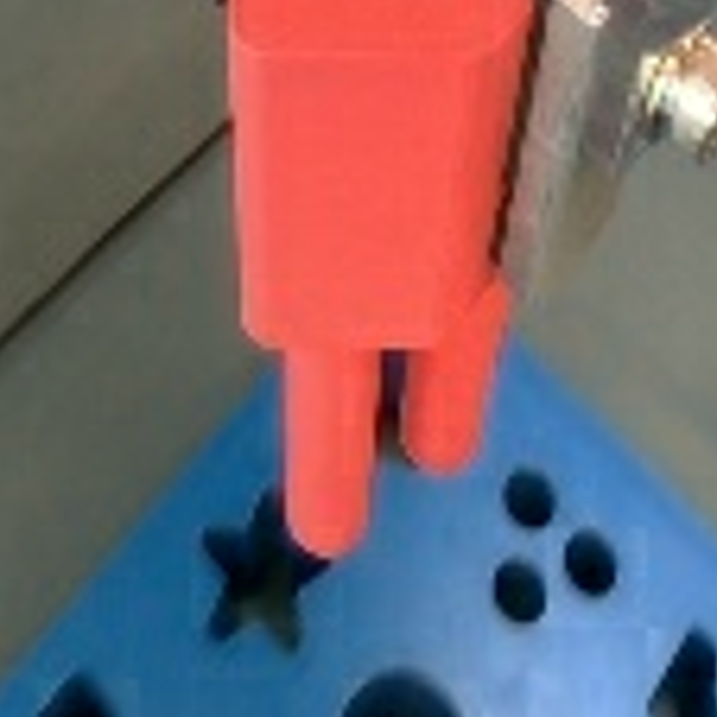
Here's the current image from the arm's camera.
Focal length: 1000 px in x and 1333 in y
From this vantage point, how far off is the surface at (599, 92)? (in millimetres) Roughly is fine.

About 110 mm

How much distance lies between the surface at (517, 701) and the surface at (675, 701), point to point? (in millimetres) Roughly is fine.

About 70 mm

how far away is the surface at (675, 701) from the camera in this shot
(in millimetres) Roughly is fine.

About 361 mm

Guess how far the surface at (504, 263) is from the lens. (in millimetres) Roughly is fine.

About 133 mm

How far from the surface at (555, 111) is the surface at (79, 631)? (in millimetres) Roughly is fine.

About 264 mm

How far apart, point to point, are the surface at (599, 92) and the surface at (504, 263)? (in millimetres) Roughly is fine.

About 27 mm

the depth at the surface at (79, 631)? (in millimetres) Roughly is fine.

About 334 mm

